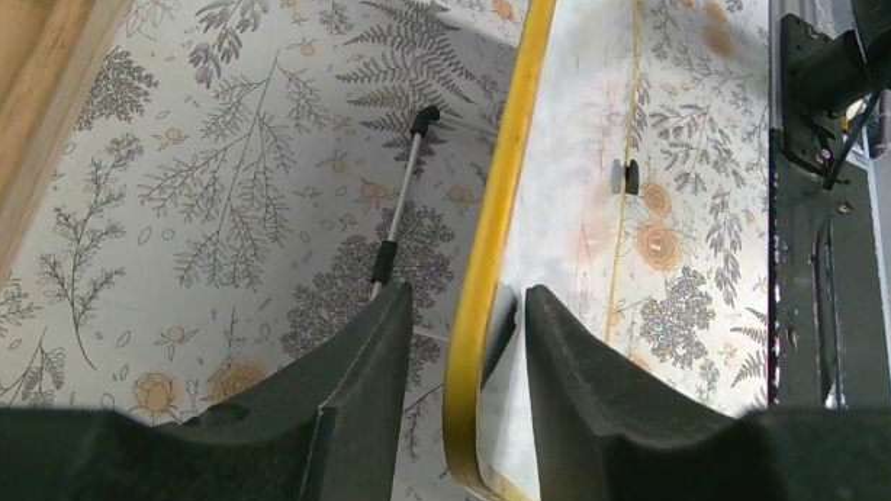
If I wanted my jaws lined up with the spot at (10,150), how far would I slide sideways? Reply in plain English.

20.3 centimeters left, approximately.

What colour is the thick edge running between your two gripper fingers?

Yellow

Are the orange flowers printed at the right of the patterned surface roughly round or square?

Roughly round

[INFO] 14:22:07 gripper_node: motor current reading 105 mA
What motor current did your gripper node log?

105 mA

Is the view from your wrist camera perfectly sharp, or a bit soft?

A bit soft

